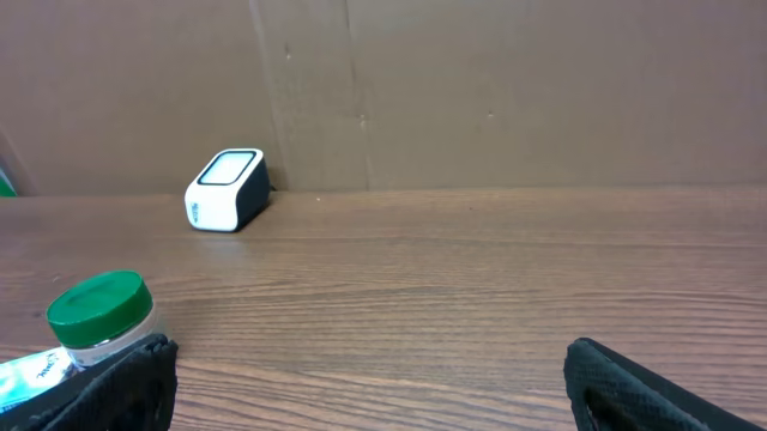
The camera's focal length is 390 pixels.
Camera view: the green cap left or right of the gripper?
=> Left, as far as I can tell.
